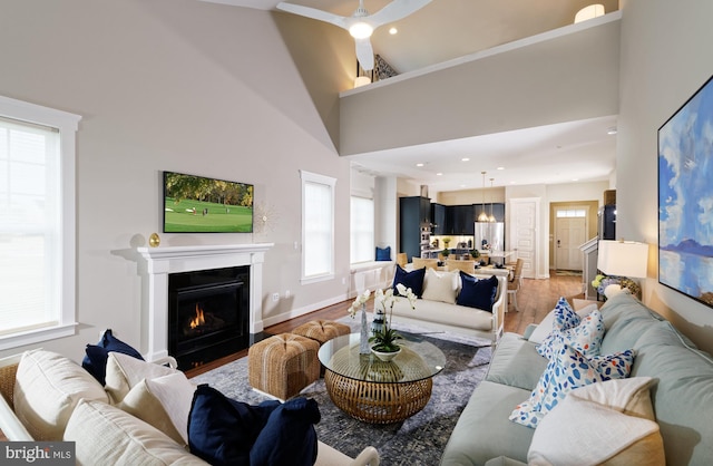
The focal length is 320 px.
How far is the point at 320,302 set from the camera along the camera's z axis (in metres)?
5.86

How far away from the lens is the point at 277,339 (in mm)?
3000

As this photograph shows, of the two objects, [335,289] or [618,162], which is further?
[335,289]

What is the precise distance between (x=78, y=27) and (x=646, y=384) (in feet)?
15.0

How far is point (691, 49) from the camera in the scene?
1.89 metres

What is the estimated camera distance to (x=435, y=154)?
19.2ft

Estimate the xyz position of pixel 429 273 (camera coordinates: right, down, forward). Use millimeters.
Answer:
(1022, 569, 4523)

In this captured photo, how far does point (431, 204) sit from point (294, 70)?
18.9 feet

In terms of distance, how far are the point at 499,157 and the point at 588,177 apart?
404 centimetres

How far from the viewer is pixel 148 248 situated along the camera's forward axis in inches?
127

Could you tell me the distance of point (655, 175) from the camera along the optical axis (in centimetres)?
250

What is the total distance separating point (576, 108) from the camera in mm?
4090

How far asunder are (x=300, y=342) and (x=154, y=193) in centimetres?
223

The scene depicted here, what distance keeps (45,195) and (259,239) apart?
2322 millimetres

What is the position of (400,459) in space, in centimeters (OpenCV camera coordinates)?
(28, 142, 203)

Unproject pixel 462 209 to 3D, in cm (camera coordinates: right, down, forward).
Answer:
(355, -80, 1077)

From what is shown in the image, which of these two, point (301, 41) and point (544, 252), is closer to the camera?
point (301, 41)

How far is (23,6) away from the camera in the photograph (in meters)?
2.58

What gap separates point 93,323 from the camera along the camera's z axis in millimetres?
3018

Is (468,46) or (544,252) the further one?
(544,252)

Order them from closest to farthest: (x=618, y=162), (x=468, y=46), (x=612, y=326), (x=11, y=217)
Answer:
(x=612, y=326) → (x=11, y=217) → (x=618, y=162) → (x=468, y=46)

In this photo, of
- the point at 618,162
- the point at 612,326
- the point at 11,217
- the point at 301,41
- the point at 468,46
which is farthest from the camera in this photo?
the point at 468,46

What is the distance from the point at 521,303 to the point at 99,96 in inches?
276
